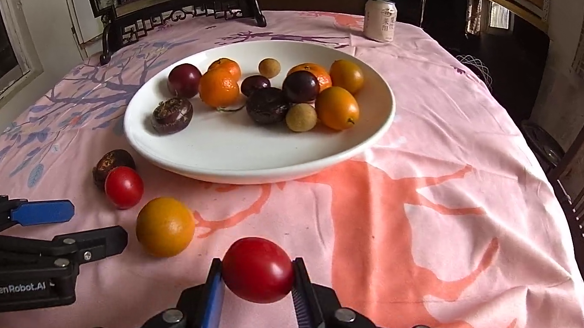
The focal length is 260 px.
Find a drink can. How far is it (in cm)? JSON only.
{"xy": [381, 12], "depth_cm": 36.4}
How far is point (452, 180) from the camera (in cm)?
17.6
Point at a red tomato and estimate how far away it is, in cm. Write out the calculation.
Location: (257, 268)
Endpoints: (222, 270), (292, 270)
Apparent span = 292 − 222 = 70 px
Real span ≈ 3.0 cm
Depth = focal length × real span ÷ apparent span = 260 × 3.0 ÷ 70 = 11.1 cm
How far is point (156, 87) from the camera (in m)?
0.262
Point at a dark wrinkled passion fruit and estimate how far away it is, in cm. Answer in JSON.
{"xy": [269, 106], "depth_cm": 21.4}
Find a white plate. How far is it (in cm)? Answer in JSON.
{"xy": [221, 147], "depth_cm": 21.3}
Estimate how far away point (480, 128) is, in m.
0.212
